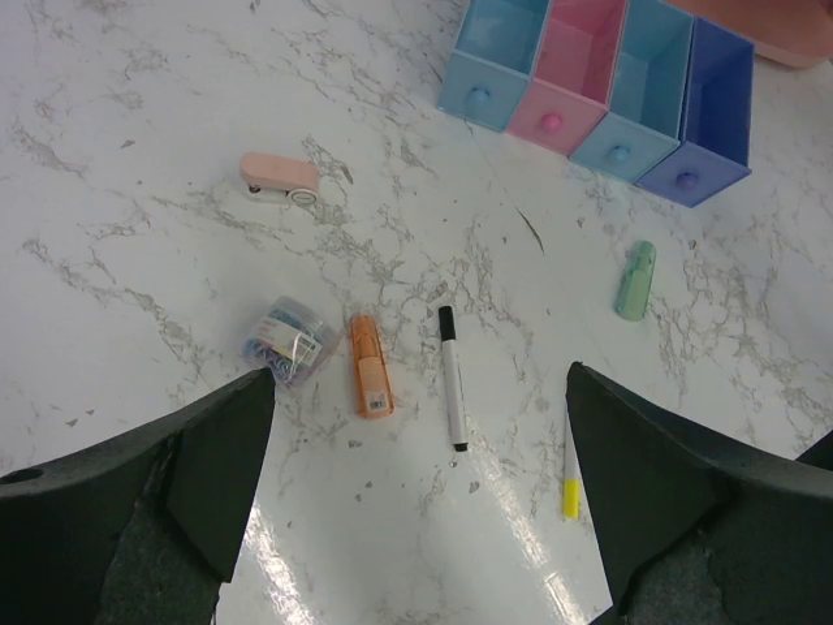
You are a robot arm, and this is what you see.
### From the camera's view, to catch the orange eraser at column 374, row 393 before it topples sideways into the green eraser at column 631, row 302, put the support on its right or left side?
right

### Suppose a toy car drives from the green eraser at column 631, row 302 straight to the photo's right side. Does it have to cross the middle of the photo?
no

